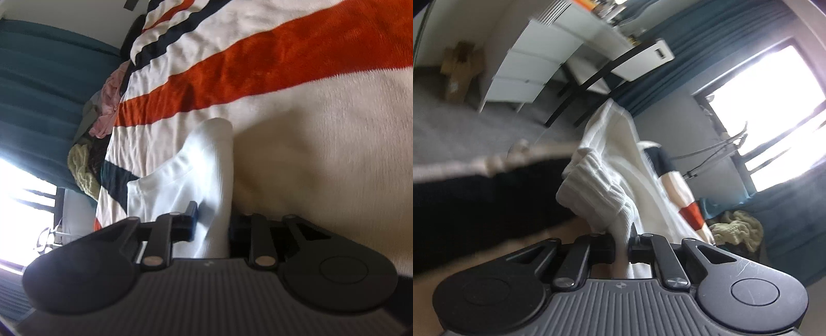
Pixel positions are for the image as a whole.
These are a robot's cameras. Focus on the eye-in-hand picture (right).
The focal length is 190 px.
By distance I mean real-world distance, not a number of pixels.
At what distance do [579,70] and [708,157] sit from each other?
1.242 metres

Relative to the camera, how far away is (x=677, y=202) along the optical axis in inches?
22.46

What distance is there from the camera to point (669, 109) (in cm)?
170.0

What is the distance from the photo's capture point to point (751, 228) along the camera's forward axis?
1.319 metres

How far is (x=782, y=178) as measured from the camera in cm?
139.7

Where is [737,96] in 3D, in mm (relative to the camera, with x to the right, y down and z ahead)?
(1108, -813, 1507)

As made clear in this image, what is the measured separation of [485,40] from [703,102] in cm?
187.0

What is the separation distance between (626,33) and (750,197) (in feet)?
5.743

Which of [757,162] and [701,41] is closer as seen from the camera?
[701,41]

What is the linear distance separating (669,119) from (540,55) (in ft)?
4.206

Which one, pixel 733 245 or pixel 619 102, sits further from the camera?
pixel 619 102

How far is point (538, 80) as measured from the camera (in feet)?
3.106

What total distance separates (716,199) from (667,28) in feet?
5.584

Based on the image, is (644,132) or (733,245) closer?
(733,245)

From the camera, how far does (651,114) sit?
1785 millimetres

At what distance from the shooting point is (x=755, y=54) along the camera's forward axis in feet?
3.912

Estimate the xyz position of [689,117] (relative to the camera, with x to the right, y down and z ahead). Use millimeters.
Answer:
(623, -575, 1639)

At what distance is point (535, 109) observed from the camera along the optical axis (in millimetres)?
1281

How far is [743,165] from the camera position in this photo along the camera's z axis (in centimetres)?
158.4

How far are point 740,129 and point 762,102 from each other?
1.257 feet

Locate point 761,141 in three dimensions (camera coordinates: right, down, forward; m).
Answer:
(1.350, -0.376, 1.499)
